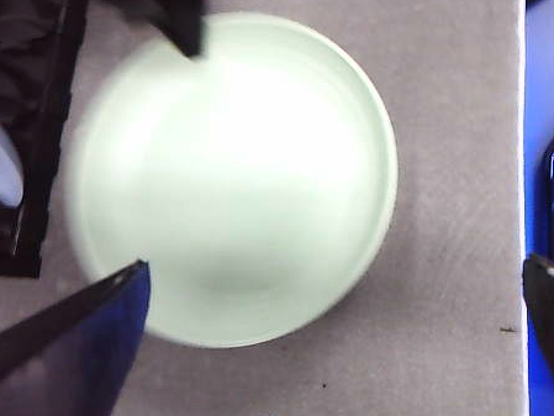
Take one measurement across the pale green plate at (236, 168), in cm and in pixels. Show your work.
Real span ~ 20.3 cm
Edge pixels: (121, 67), (345, 292)
Apparent span = sqrt((345 - 121)**2 + (292 - 67)**2) = 317 px
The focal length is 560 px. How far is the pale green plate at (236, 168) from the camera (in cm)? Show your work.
Depth = focal length * real span / apparent span = 560 * 20.3 / 317 = 35.9 cm
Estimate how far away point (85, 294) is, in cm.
10.9
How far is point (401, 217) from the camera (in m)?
0.359
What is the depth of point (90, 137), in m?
0.360
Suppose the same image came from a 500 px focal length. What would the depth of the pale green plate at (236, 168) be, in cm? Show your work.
Depth = focal length * real span / apparent span = 500 * 20.3 / 317 = 32.0 cm
